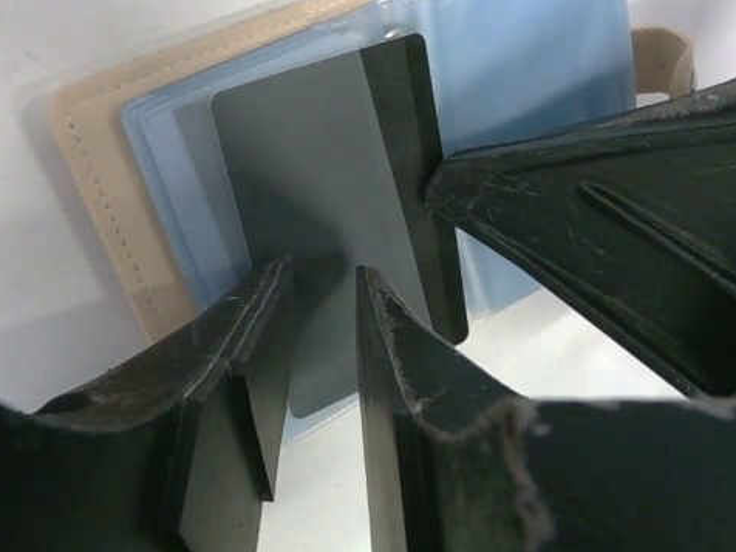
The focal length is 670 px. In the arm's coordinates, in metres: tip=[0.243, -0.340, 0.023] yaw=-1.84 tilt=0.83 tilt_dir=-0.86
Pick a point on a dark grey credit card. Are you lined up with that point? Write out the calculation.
Dark grey credit card: pixel (310, 181)
Where the gripper would land if it went straight down: (295, 264)
Error right in the image ≈ 0.004 m
Error up in the image ≈ 0.020 m
Image right, in the arm's axes = (cos(yaw), sin(yaw)) = (cos(-1.84), sin(-1.84)) = (-0.266, -0.964)
Image up, in the arm's axes = (-sin(yaw), cos(yaw)) = (0.964, -0.266)
Move = error right × image right + error up × image up = 0.004 × (-0.266, -0.964) + 0.020 × (0.964, -0.266) = (0.018, -0.009) m
Goal = tip + move = (0.243, -0.340) + (0.018, -0.009) = (0.261, -0.349) m
Length of the move = √(0.018² + (-0.009)²) = 0.02012 m
Lined up (within 0.02 m)? 0.02012 ≥ 0.02, so no
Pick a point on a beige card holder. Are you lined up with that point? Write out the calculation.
Beige card holder: pixel (99, 156)
Where the gripper would land if it went straight down: (295, 264)
Error right in the image ≈ -0.042 m
Error up in the image ≈ 0.029 m
Image right, in the arm's axes = (cos(yaw), sin(yaw)) = (cos(-1.84), sin(-1.84)) = (-0.266, -0.964)
Image up, in the arm's axes = (-sin(yaw), cos(yaw)) = (0.964, -0.266)
Move = error right × image right + error up × image up = -0.042 × (-0.266, -0.964) + 0.029 × (0.964, -0.266) = (0.039, 0.033) m
Goal = tip + move = (0.243, -0.340) + (0.039, 0.033) = (0.282, -0.307) m
Length of the move = √(0.039² + 0.033²) = 0.051 m
Lined up (within 0.02 m)? 0.051 ≥ 0.02, so no
